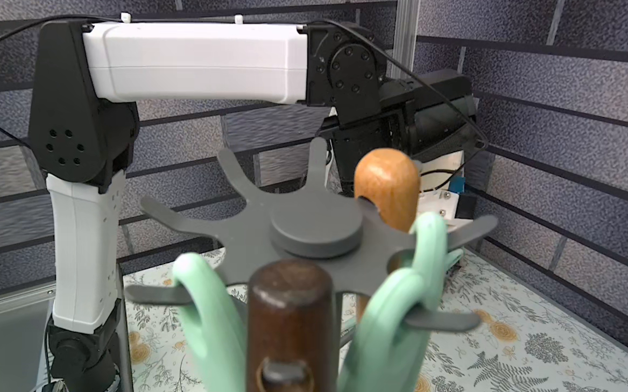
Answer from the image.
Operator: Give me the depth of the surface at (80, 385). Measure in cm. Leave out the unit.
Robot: 44.0
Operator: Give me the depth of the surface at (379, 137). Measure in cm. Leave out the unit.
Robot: 34.1
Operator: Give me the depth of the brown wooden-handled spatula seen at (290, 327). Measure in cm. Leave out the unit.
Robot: 6.9
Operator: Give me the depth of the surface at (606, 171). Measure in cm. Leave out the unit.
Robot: 61.3
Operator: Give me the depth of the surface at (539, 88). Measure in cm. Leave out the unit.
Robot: 67.9
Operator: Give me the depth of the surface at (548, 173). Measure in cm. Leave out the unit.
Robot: 69.0
